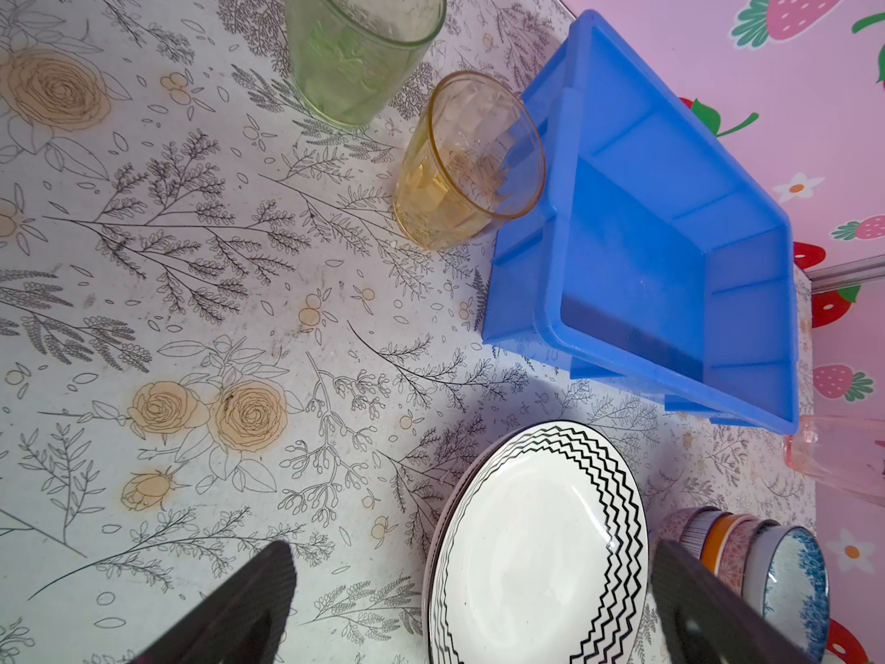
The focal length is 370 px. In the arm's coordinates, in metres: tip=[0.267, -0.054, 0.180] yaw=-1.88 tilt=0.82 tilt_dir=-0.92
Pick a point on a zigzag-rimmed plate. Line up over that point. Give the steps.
Zigzag-rimmed plate: pixel (537, 556)
Where the gripper would land: (331, 476)
Offset right in the picture: about 0.160 m
Offset up in the picture: about -0.070 m
Picture right, in the arm's axes = (cos(yaw), sin(yaw)) = (cos(-1.88), sin(-1.88)) = (-0.304, -0.953)
Picture up, in the arm's axes = (-sin(yaw), cos(yaw)) = (0.953, -0.304)
Move = offset right * picture right + offset up * picture up = 0.160 * (-0.304, -0.953) + (-0.070) * (0.953, -0.304) = (-0.115, -0.131) m
Target = tip + move = (0.267, -0.054) + (-0.115, -0.131) = (0.152, -0.185) m
Distance to move = sqrt((-0.115)^2 + (-0.131)^2) = 0.174 m
Already lined up (within 0.02 m)? 0.174 >= 0.02, so no
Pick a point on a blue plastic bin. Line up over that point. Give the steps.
Blue plastic bin: pixel (644, 294)
Where the gripper would land: (331, 476)
Offset right in the picture: about 0.331 m
Offset up in the picture: about 0.164 m
Picture right, in the arm's axes = (cos(yaw), sin(yaw)) = (cos(-1.88), sin(-1.88)) = (-0.304, -0.953)
Picture up, in the arm's axes = (-sin(yaw), cos(yaw)) = (0.953, -0.304)
Move = offset right * picture right + offset up * picture up = 0.331 * (-0.304, -0.953) + 0.164 * (0.953, -0.304) = (0.056, -0.365) m
Target = tip + move = (0.267, -0.054) + (0.056, -0.365) = (0.323, -0.419) m
Distance to move = sqrt(0.056^2 + (-0.365)^2) = 0.369 m
Already lined up (within 0.02 m)? 0.369 >= 0.02, so no
